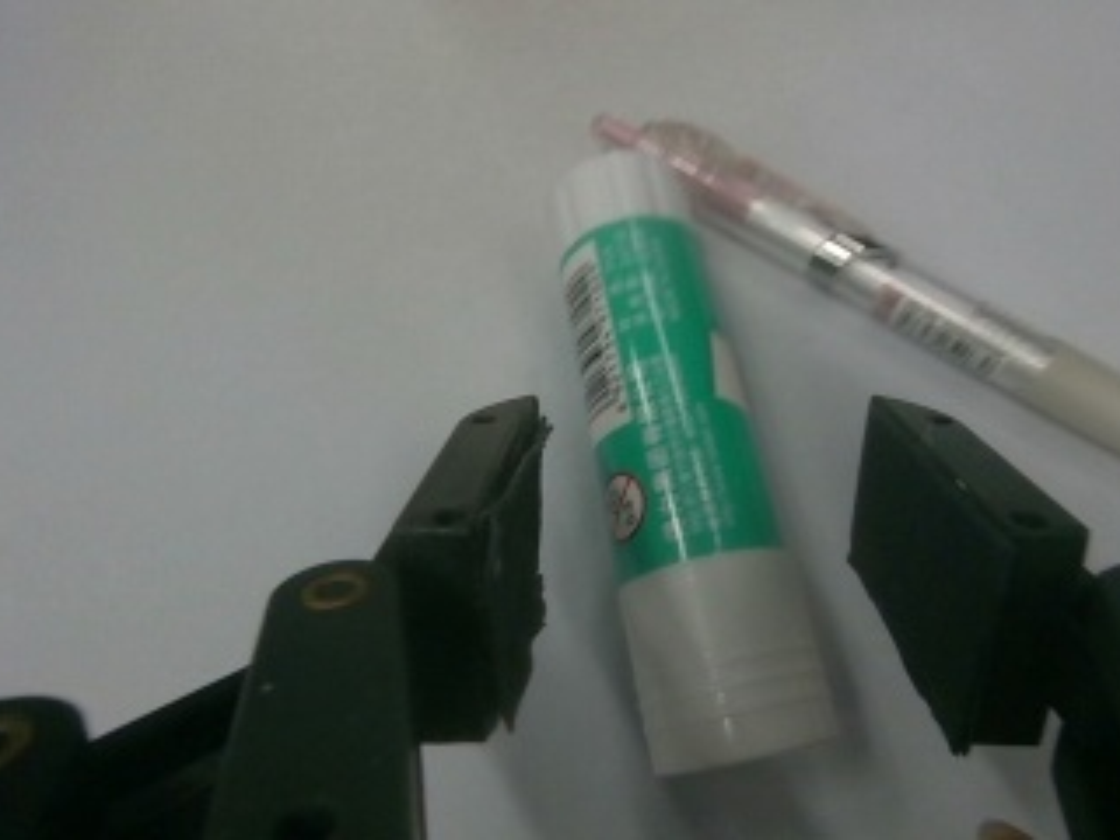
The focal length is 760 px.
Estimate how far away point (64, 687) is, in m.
0.123
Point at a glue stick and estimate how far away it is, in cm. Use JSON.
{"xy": [673, 460], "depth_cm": 11.1}
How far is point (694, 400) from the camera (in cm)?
11.4
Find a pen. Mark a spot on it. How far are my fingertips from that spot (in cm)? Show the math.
Where the fingertips would meet: pixel (685, 464), depth ≈ 11.2 cm
Pen: pixel (974, 323), depth ≈ 13.1 cm
Forward = object depth - fingertip depth = 13.1 - 11.2 = 1.9 cm
Right of the fingertips ≈ 5.1 cm
Down from the fingertips ≈ -2.3 cm
Total distance = sqrt(forward^2 + right^2 + down^2) = sqrt(1.9^2 + 5.1^2 + (-2.3)^2) = 5.9 cm
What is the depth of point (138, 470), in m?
0.137
